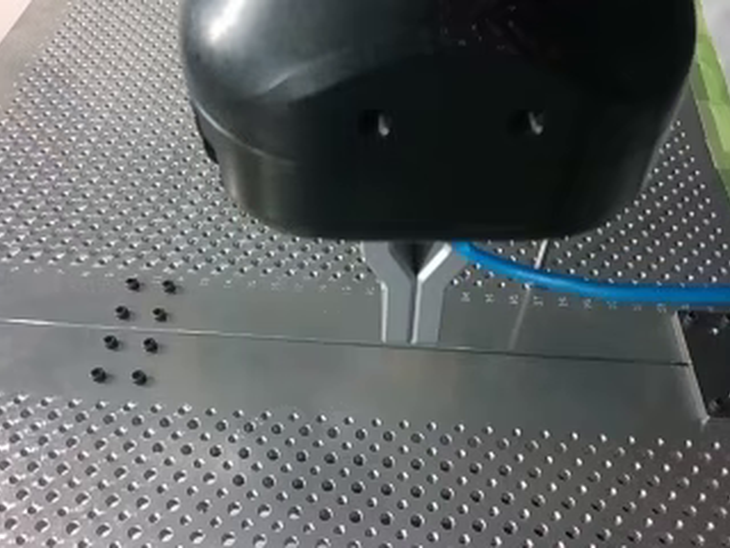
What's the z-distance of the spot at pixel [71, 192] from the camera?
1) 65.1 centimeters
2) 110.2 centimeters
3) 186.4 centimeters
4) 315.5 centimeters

1) 65.1 centimeters

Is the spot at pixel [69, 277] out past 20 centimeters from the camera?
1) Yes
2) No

1) Yes

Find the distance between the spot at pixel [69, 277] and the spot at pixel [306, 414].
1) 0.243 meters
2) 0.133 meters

1) 0.243 meters

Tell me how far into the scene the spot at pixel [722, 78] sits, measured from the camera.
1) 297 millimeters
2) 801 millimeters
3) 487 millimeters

2) 801 millimeters

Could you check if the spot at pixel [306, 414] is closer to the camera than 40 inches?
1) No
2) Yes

2) Yes

